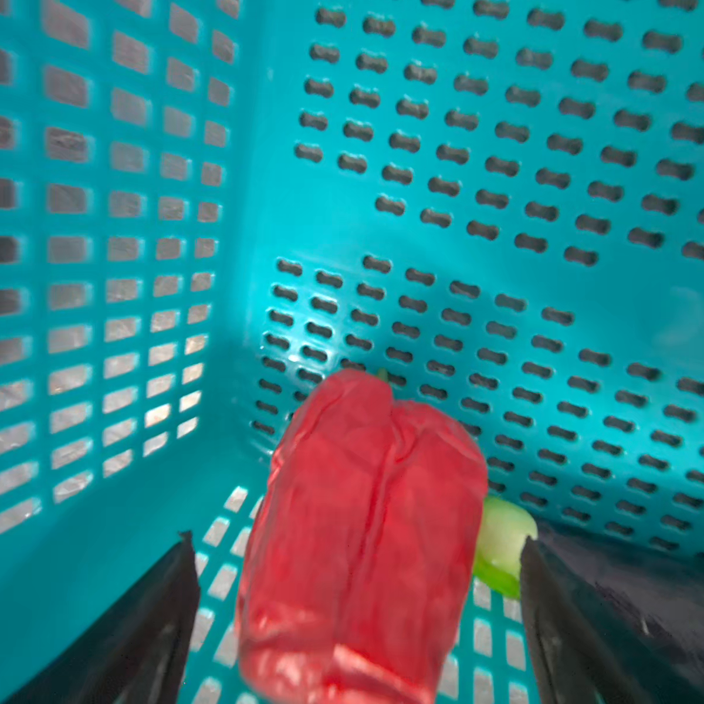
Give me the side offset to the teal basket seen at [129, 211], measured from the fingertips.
5.7cm to the left

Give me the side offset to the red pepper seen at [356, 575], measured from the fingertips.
0.1cm to the right

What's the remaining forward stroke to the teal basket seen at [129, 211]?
approximately 4.4cm

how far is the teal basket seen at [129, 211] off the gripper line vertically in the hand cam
6.9cm up

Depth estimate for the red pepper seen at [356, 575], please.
approximately 8.6cm

